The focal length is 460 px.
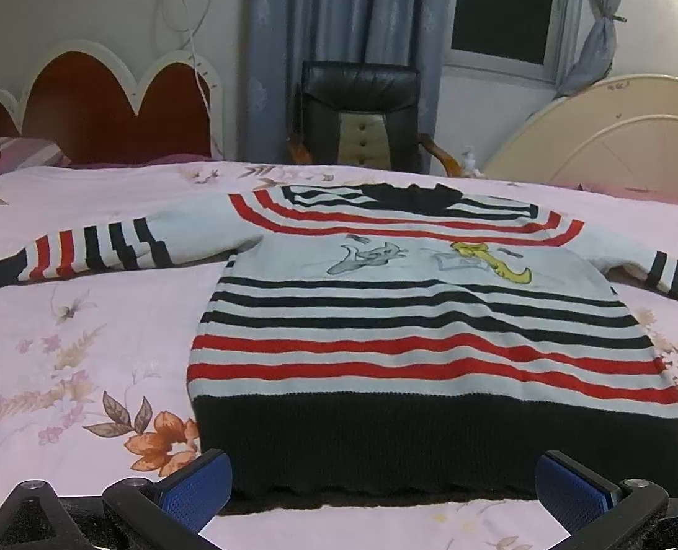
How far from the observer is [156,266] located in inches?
20.69

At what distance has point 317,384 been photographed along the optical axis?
36.0cm

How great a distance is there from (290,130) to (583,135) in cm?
131.3

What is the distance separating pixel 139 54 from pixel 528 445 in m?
2.163

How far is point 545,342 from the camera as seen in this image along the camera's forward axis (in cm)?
41.3

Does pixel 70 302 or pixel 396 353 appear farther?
pixel 70 302

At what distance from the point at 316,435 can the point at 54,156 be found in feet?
6.272

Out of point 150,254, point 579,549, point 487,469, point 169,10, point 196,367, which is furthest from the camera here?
point 169,10

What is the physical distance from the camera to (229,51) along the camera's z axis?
1.832 meters

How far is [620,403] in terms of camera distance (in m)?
0.342

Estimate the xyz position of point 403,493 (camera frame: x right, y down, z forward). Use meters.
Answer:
(0.040, 0.140, 0.273)

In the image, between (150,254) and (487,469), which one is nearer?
(487,469)

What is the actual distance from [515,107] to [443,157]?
25.38 inches

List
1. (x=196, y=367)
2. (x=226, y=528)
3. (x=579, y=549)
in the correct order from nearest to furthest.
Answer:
(x=579, y=549) < (x=226, y=528) < (x=196, y=367)

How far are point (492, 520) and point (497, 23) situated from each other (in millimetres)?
2138

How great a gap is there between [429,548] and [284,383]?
0.574ft

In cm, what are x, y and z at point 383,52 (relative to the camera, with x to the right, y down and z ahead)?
(15.8, -91.5, 173.4)

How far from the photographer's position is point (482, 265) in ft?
1.762

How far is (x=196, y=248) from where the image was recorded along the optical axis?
539 millimetres

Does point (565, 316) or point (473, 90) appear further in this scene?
point (473, 90)

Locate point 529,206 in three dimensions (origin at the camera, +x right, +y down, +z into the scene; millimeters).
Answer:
(313, -122, 726)

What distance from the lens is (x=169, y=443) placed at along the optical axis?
306mm

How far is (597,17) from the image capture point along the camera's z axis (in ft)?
5.379
